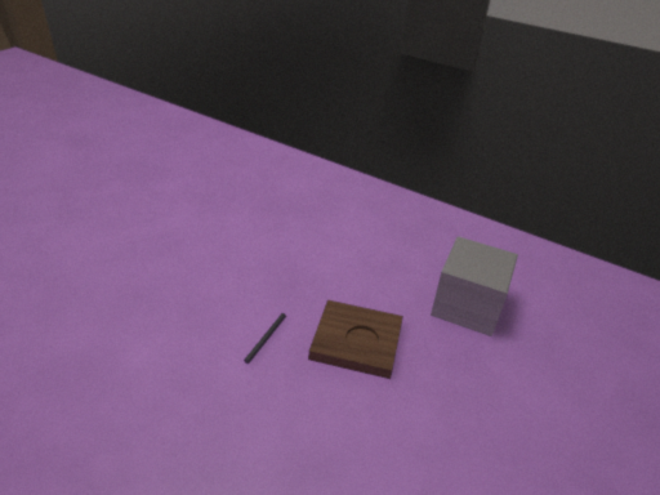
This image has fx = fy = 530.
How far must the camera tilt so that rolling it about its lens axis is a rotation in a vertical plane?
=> ~39 deg
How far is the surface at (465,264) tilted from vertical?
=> ~90 deg
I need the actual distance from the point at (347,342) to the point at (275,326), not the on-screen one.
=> ~0.060 m
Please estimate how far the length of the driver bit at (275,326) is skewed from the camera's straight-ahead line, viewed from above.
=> ~24 deg
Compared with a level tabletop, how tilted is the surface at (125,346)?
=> ~0 deg
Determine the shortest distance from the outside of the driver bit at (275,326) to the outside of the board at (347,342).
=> ~0.029 m
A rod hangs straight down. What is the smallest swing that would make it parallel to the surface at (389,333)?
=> ~90 deg
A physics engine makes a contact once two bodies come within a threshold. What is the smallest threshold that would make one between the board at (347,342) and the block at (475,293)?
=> ~0.028 m
